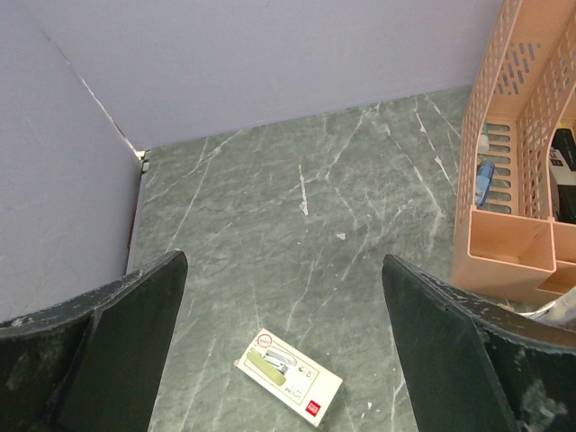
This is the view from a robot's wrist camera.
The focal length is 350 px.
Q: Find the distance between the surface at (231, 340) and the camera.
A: 18.0 inches
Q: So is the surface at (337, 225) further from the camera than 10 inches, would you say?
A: Yes
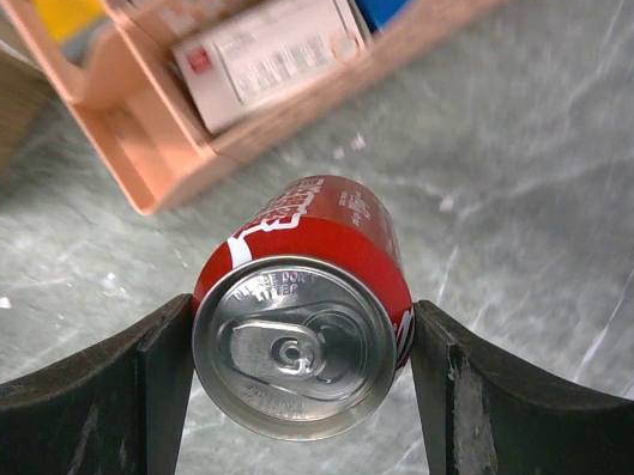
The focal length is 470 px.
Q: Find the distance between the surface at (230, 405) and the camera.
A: 5.0 inches
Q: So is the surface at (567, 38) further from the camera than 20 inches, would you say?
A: No
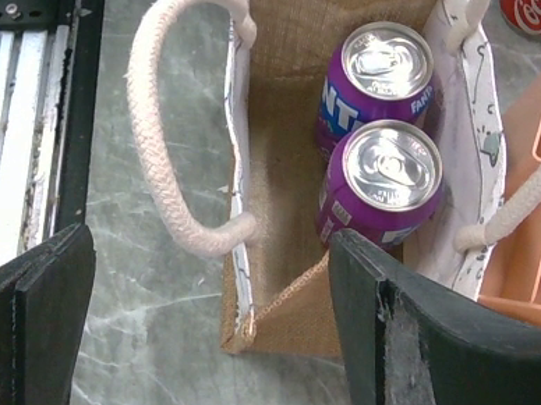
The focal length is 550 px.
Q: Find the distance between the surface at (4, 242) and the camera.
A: 15.8 inches
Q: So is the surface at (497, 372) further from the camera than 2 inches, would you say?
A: Yes
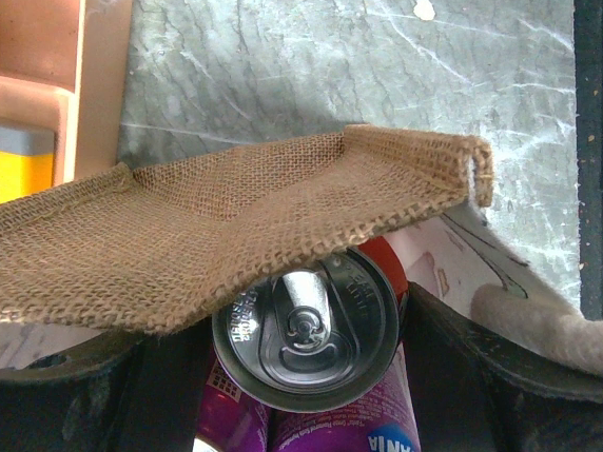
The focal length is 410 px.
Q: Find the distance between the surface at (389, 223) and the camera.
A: 2.9 inches
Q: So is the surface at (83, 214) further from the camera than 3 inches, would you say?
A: Yes
